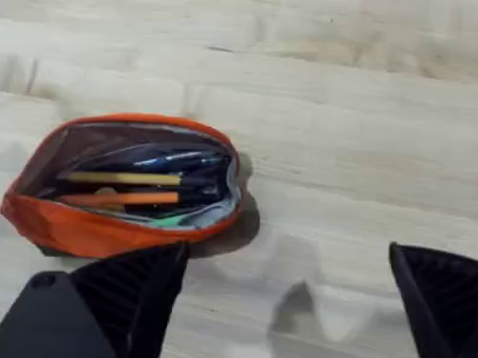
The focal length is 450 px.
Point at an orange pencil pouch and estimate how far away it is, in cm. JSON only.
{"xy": [77, 230], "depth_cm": 39.3}
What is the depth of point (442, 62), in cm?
45.5
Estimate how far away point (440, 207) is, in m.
0.425
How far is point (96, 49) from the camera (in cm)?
51.2
